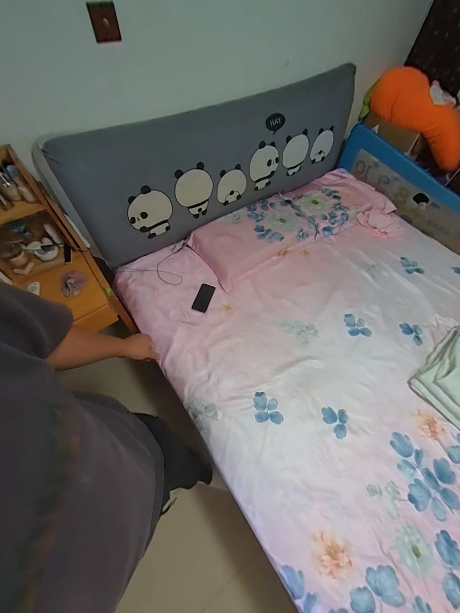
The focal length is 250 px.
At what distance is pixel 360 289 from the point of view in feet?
4.402

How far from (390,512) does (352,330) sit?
2.269 feet

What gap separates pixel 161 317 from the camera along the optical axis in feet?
4.040

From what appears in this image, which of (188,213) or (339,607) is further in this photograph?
(188,213)

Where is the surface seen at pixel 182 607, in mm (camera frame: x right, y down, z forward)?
(-201, 1282, 1049)

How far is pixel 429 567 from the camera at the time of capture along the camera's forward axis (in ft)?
2.549

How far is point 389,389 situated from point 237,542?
3.439ft

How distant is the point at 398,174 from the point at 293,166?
707 millimetres

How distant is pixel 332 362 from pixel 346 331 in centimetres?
18.6

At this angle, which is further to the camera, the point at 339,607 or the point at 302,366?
the point at 302,366

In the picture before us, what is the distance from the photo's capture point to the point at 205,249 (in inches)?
54.94

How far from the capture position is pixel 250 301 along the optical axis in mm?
1269

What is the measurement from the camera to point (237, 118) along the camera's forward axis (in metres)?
1.152

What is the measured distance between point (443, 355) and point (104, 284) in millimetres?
1499

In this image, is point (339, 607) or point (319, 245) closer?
point (339, 607)

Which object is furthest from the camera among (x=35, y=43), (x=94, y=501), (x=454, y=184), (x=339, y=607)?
(x=454, y=184)

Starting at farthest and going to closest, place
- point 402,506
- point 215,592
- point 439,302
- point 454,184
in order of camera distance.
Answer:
point 454,184 → point 439,302 → point 215,592 → point 402,506

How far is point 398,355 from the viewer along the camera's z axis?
113.9cm

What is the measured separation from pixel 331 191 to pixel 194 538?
2156 millimetres

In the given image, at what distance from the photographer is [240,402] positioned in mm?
1032

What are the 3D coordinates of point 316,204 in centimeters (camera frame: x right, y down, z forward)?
(55.6, -65.3, 158.1)

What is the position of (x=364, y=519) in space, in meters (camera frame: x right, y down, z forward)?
(0.456, 0.725, 0.836)

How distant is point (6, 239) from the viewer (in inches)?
40.49
